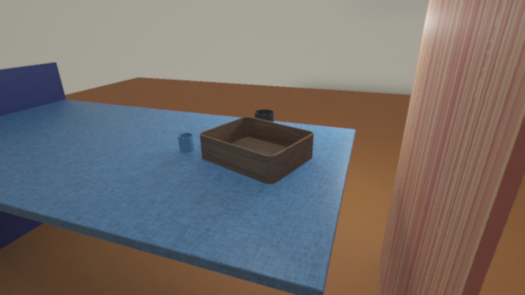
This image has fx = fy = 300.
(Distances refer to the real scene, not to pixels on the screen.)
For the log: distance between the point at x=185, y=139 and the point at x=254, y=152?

0.332 m

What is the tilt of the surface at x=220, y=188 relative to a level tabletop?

0 deg

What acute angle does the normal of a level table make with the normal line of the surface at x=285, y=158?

90 deg

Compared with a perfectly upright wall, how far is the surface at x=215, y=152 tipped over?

0 deg

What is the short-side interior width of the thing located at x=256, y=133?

0.250 m

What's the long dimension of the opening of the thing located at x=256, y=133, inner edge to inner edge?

0.308 m

